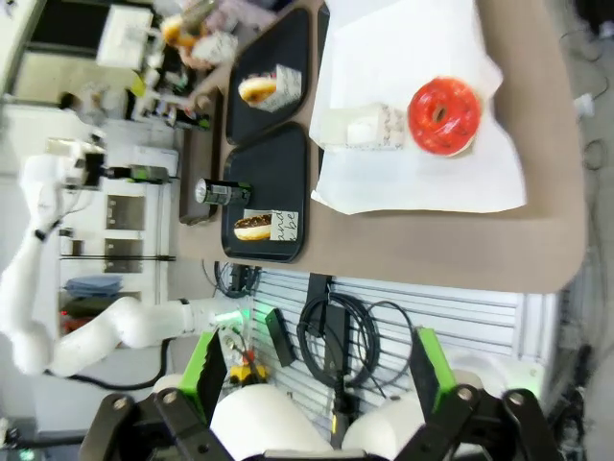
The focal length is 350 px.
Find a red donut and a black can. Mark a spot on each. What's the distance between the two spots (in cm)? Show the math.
Red donut: pixel (444, 110), depth ≈ 35.5 cm
Black can: pixel (214, 192), depth ≈ 69.1 cm
Gap in the image plane ≈ 35.0 cm
Depth gap = 69.1 − 35.5 = 33.6 cm
Straight-line distance = √(gap in the image plane² + depth gap²) = √(35.0² + 33.6²) = 48.5 cm
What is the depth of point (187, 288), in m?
3.83
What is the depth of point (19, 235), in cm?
309.1
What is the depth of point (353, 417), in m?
0.67
